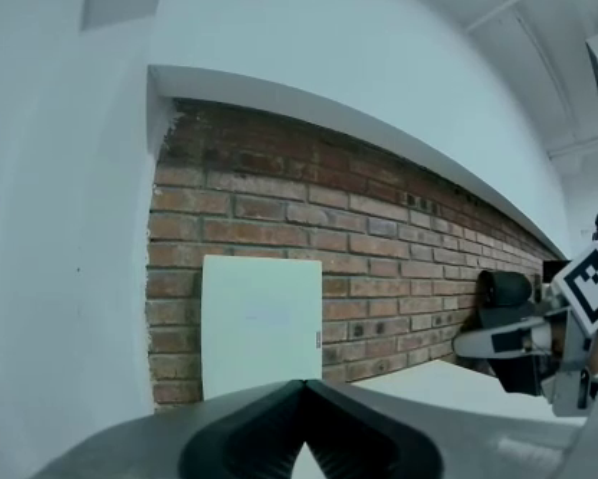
What's the camera's distance to the point at 373,380, in cm? Answer in a sentence.
The picture puts the point at 373,380 at a depth of 51.7 cm.
In terms of distance from the camera, does the point at 240,298 exceed the point at 490,325? True or false?
False.
Camera-to-point at 184,79 range, in cm? Answer in a sentence.
The point at 184,79 is at a depth of 35.6 cm.
So how far away from us is the point at 272,72 in this picture, in cm? Answer in a sentence.
The depth of the point at 272,72 is 37.8 cm.
From where the camera stands, is the point at 138,174 or the point at 423,360 closer? Answer in a sentence.
Of the point at 138,174 and the point at 423,360, the lower depth value goes to the point at 138,174.
